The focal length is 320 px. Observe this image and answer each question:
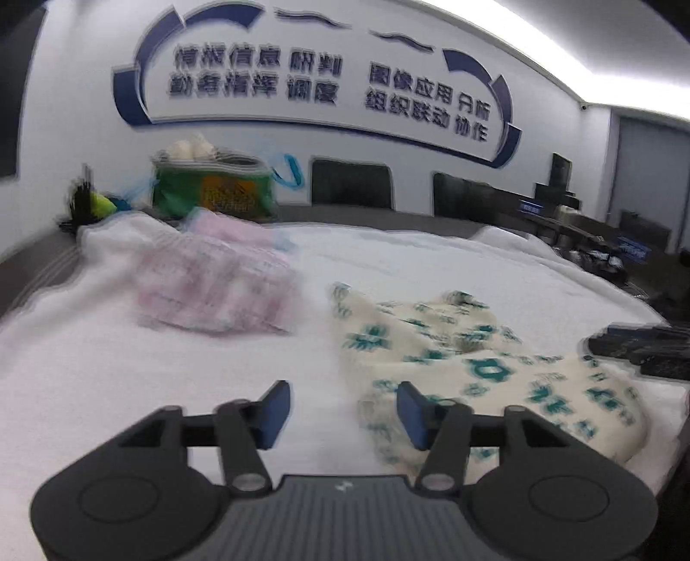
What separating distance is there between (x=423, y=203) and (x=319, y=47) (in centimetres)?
172.3

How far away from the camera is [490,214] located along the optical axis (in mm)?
1773

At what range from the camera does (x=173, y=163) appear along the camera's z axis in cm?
56.6

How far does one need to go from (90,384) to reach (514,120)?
3.846 metres

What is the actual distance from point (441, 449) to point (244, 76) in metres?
2.747

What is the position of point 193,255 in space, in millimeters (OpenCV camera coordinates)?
(-153, -58, 296)

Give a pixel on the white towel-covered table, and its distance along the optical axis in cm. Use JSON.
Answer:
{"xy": [130, 380], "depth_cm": 19.6}

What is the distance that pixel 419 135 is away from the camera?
2539 millimetres

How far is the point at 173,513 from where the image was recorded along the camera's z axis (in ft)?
0.145

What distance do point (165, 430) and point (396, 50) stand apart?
10.245 ft

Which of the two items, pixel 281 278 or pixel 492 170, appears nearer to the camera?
pixel 281 278

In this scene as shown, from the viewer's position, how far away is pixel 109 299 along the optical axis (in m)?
0.288

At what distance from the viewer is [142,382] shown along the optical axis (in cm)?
19.8

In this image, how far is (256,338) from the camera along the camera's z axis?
273 millimetres

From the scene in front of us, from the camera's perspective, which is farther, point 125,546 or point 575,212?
point 575,212

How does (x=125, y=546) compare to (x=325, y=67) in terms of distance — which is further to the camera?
(x=325, y=67)

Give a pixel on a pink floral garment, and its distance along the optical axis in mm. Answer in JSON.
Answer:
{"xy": [216, 289], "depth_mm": 287}

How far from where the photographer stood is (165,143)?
196.0cm

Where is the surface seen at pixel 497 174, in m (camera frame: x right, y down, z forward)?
(1.609, -1.468, 2.915)
